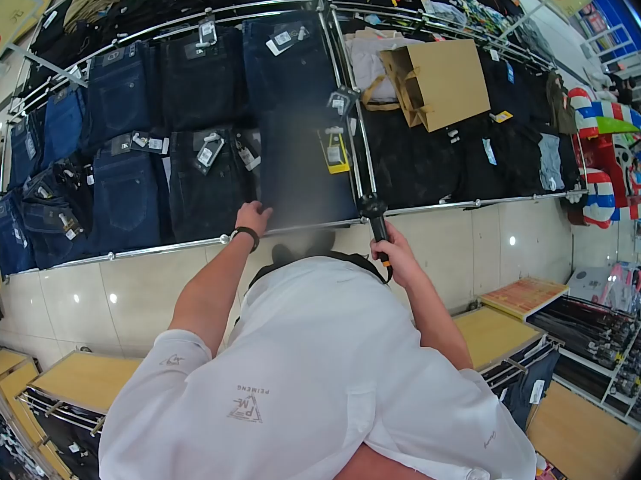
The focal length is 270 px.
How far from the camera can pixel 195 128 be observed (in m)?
0.648

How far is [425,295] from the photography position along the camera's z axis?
0.478 meters

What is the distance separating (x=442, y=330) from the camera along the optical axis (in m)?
0.434

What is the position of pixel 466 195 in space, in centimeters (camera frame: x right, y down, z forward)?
(50.9, -15.2, 81.2)

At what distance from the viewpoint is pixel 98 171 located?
0.584 metres

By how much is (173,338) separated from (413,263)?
0.436 metres

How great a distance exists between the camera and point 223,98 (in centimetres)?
64.4

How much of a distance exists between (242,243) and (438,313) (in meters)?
0.421

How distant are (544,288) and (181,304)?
2254 mm

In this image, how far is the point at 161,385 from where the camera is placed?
0.185 m

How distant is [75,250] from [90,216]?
0.124 m

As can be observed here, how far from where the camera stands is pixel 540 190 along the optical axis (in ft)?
2.815

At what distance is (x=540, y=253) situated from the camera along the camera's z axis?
6.650ft

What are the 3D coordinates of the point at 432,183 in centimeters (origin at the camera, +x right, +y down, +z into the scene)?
(35.6, -17.5, 77.0)

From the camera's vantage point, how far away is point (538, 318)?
1.190 meters

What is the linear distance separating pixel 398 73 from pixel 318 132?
33.8 centimetres

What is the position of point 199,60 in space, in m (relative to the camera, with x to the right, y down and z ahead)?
(-0.363, -0.562, 0.617)

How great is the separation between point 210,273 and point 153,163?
0.453 meters
